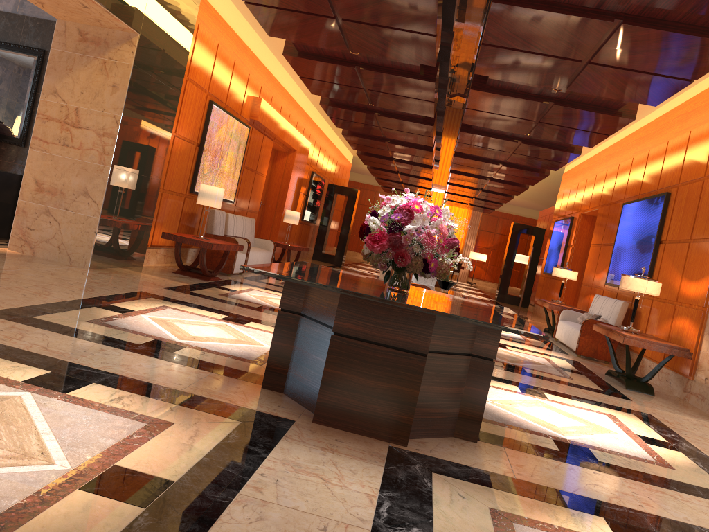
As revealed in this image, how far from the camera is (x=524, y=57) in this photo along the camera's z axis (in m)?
6.56

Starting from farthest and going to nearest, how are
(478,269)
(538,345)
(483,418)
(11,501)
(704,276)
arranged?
(478,269) → (538,345) → (704,276) → (483,418) → (11,501)

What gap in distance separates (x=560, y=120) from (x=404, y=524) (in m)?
7.59

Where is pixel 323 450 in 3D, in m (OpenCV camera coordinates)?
(-0.15, 0.99, 2.90)

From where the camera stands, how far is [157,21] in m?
7.29

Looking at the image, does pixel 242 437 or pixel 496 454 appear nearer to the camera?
pixel 242 437

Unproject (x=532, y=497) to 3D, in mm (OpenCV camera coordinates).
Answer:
(838, 1204, 2884)

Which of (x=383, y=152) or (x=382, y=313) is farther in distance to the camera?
(x=383, y=152)

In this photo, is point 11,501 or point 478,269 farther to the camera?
point 478,269

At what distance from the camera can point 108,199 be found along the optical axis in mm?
7081

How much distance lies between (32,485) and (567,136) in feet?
30.1

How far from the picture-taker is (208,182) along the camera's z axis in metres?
9.97

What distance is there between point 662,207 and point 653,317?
1.61m

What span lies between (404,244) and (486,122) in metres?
6.83

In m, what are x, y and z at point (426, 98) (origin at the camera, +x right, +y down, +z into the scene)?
(1.09, -2.15, 9.26)

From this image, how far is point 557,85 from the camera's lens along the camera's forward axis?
7.28 meters

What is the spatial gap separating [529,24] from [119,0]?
13.8ft

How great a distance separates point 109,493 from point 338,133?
18449 millimetres

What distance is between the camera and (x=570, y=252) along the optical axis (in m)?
14.1

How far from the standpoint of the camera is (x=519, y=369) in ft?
21.7

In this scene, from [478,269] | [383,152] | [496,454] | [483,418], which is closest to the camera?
[496,454]

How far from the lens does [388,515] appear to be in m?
2.36

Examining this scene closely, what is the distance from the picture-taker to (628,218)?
10189 mm
